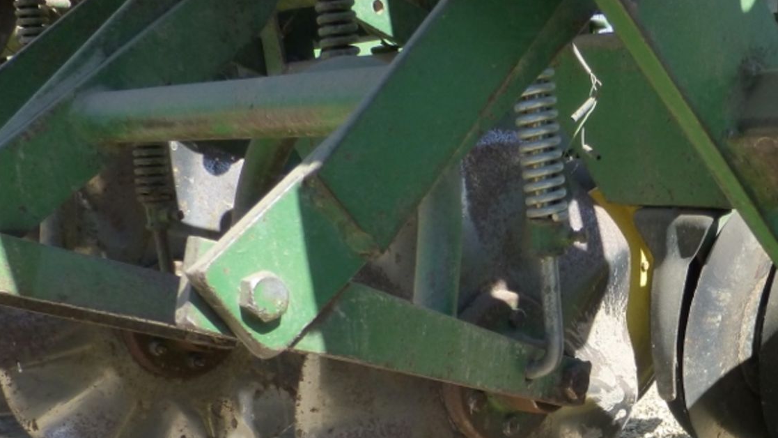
I'm wondering whether the coil spring at column 542, row 150 is less wide than 0.22 feet. (Y/N) Y
What's the camera depth reading for the coil spring at column 542, row 150? I need it in feet. In this image, the depth of the coil spring at column 542, row 150 is roughly 5.4 feet.
